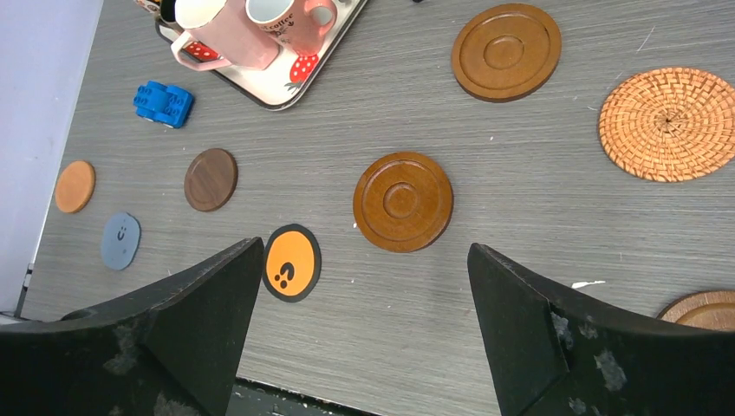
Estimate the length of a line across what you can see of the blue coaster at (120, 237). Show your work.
Real size ≈ 8.3 cm
Edge pixels: (113, 268), (126, 214)
Size in pixels = sqrt((126 - 113)^2 + (268 - 214)^2) = 56 px
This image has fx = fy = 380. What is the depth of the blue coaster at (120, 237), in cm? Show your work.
Depth = focal length * real size / size in pixels = 380 * 8.3 / 56 = 56.3 cm
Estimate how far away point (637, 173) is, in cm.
32.9
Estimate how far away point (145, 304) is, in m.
0.083
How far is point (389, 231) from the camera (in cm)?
40.0
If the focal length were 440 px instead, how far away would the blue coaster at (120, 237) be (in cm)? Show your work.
Depth = focal length * real size / size in pixels = 440 * 8.3 / 56 = 65.2 cm
